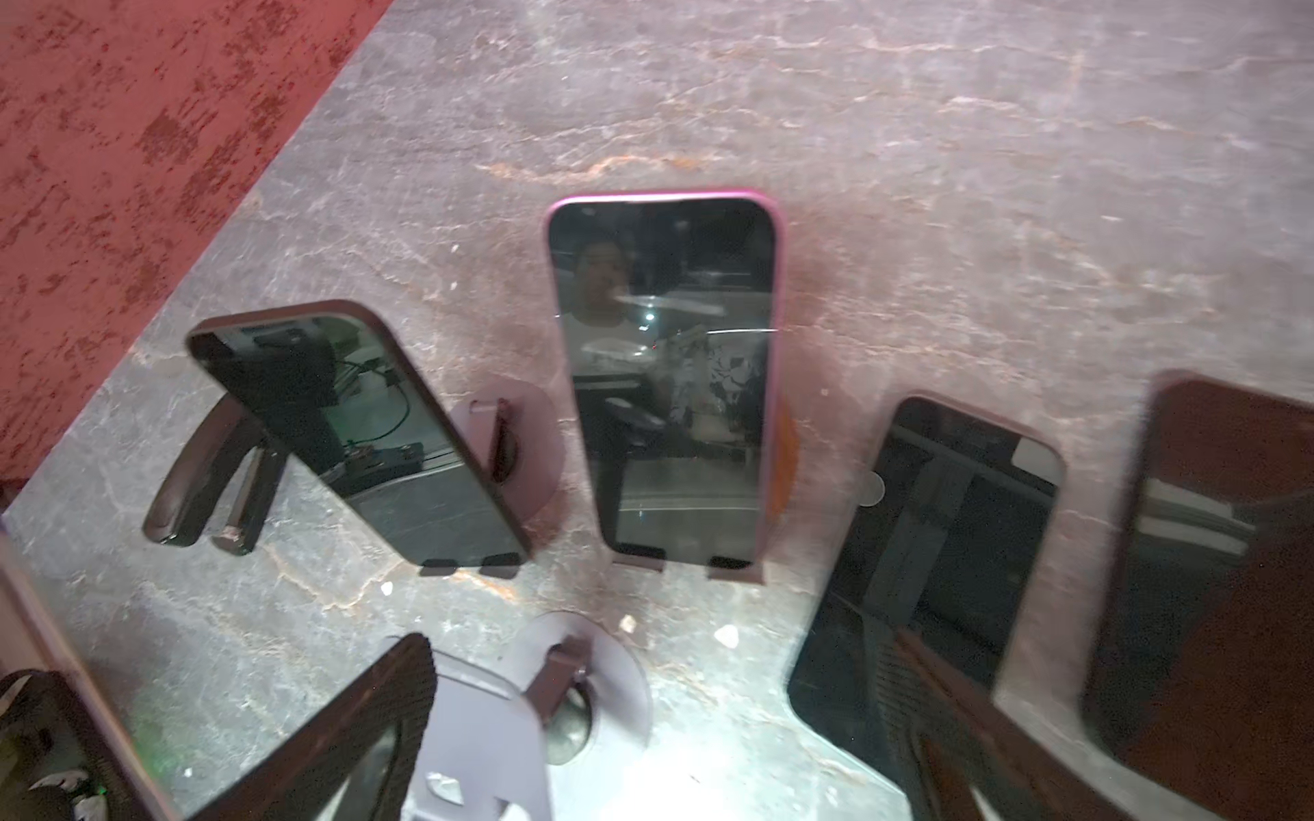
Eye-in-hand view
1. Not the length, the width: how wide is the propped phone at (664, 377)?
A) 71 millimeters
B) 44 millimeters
A
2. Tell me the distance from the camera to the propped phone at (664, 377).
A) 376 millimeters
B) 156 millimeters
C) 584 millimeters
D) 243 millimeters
B
